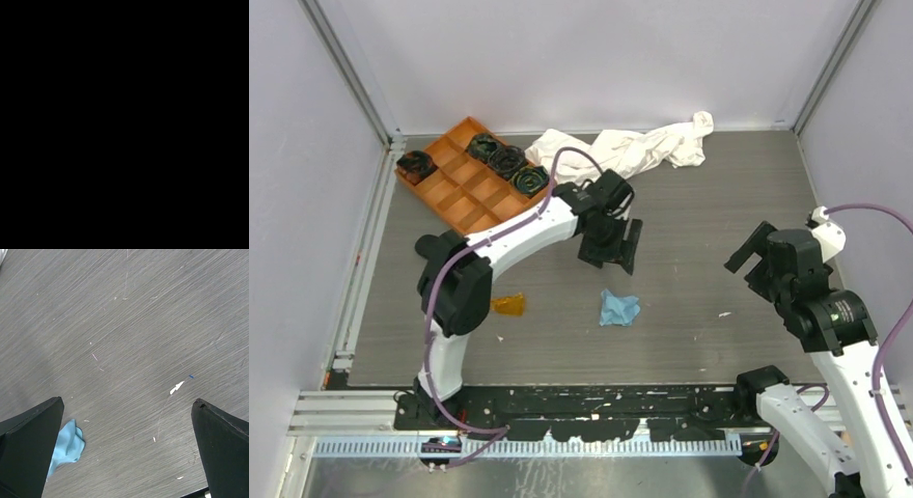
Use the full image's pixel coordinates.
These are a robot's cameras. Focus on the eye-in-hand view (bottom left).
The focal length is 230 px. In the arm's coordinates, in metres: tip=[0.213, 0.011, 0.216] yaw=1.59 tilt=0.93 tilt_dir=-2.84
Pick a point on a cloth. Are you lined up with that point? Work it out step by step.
Cloth: pixel (68, 446)
Going straight down, the gripper lands at: (174, 389)
Gap right in the image ≈ -0.179 m
Gap up in the image ≈ -0.102 m
Image right, in the arm's axes = (cos(yaw), sin(yaw)) = (cos(1.59), sin(1.59)) = (-0.019, 1.000)
Image up, in the arm's axes = (-sin(yaw), cos(yaw)) = (-1.000, -0.019)
Move = gap right · image right + gap up · image up = -0.179 · (-0.019, 1.000) + (-0.102) · (-1.000, -0.019) = (0.105, -0.177) m
Goal = tip + move = (0.213, 0.011) + (0.105, -0.177) = (0.318, -0.166) m
Length of the move = √(0.105² + (-0.177)²) = 0.206 m
Lined up (within 0.02 m)? 0.206 ≥ 0.02, so no
